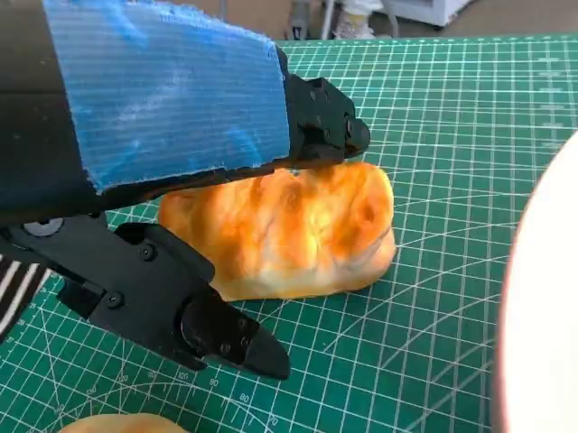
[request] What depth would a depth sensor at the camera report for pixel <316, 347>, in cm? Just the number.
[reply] 15.3
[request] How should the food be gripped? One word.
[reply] Gently
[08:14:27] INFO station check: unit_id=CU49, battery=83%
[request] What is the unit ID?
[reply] The unit ID is CU49.
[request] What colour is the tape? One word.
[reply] Blue
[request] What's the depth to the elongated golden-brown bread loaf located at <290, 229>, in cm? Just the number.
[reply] 14.2
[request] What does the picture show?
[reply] A black gripper with blue tape on it is next to a golden-brown bread loaf on a green gridded mat.
